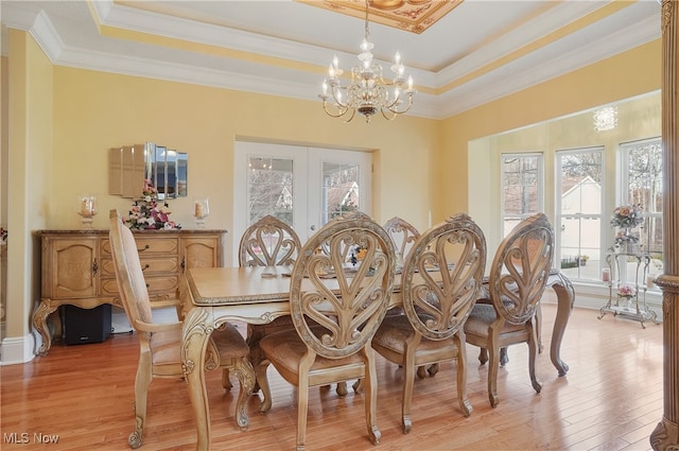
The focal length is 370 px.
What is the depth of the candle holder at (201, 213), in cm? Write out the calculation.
Edge pixels: (201, 199), (201, 228)
Physical span ≈ 30.5 cm
Span in pixels = 228 - 199 = 29 px
Depth = focal length · physical span / span in pixels = 370 · 30.5 / 29 = 389.1 cm
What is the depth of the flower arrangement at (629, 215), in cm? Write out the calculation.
Edge pixels: (611, 217), (643, 217)
Physical span ≈ 37.4 cm
Span in pixels = 643 - 611 = 32 px
Depth = focal length · physical span / span in pixels = 370 · 37.4 / 32 = 432.4 cm
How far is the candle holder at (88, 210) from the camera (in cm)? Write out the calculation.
Edge pixels: (91, 195), (84, 229)
Physical span ≈ 30.7 cm
Span in pixels = √((91 - 84)² + (229 - 195)²) = 35 px
Depth = focal length · physical span / span in pixels = 370 · 30.7 / 35 = 324.5 cm
